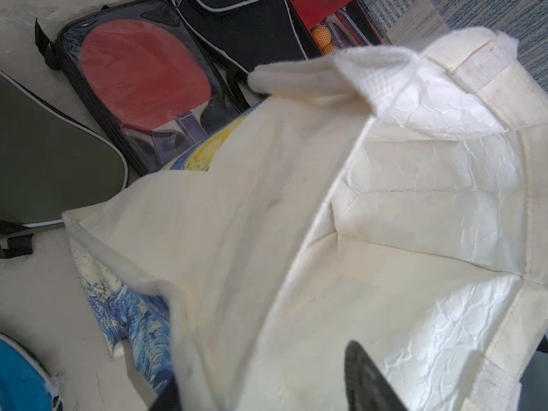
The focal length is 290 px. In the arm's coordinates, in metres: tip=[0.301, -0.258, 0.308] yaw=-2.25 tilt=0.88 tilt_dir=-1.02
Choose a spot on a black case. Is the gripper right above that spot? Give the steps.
Black case: at (151, 144)
Spot straight below the gripper: (191, 317)
Error right in the picture ~ -0.069 m
Error up in the picture ~ 0.190 m
Picture right, in the arm's axes = (cos(yaw), sin(yaw)) = (cos(-2.25), sin(-2.25)) = (-0.628, -0.778)
Picture up, in the arm's axes = (-sin(yaw), cos(yaw)) = (0.778, -0.628)
Move = error right * picture right + error up * picture up = -0.069 * (-0.628, -0.778) + 0.190 * (0.778, -0.628) = (0.191, -0.066) m
New position = tip + move = (0.301, -0.258) + (0.191, -0.066) = (0.492, -0.324) m
Distance to move = sqrt(0.191**2 + (-0.066)**2) = 0.202 m
Lined up (within 0.02 m)? 0.202 >= 0.02, so no
